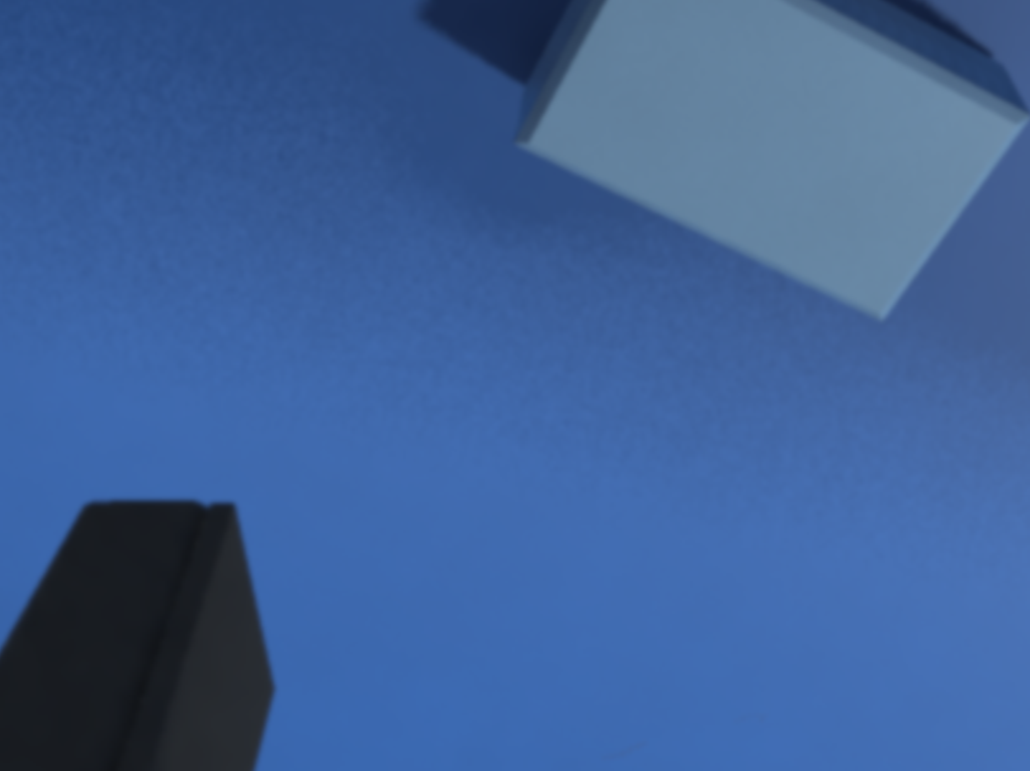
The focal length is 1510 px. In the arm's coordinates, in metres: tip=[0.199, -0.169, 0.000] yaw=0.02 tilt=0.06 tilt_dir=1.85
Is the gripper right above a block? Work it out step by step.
Block: at (767, 100)
Where the gripper would land: (737, 180)
Error right in the image: about 0.003 m
Error up in the image: about 0.009 m
Image right, in the arm's axes = (cos(yaw), sin(yaw)) = (cos(0.02), sin(0.02)) = (1.000, 0.020)
Image up, in the arm's axes = (-sin(yaw), cos(yaw)) = (-0.020, 1.000)
Move = error right * image right + error up * image up = 0.003 * (1.000, 0.020) + 0.009 * (-0.020, 1.000) = (0.003, 0.009) m
Target = tip + move = (0.199, -0.169) + (0.003, 0.009) = (0.202, -0.160) m
Distance to move = sqrt(0.003^2 + 0.009^2) = 0.009 m
Lined up (within 0.02 m)? 0.009 < 0.02, so yes
